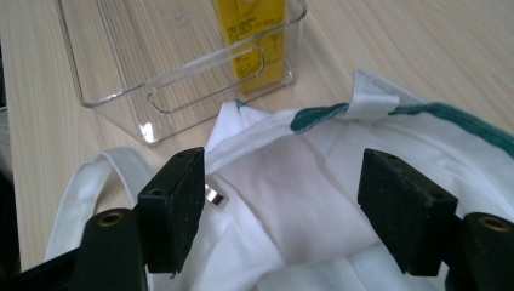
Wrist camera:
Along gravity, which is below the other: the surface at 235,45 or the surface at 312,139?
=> surface at 312,139
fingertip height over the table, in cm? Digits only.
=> 10
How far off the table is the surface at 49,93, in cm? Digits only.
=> 0
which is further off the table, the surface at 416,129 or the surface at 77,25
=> surface at 416,129
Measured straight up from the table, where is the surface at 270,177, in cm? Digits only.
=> 2
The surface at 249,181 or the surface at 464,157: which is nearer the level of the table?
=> surface at 249,181
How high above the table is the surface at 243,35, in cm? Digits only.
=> 8
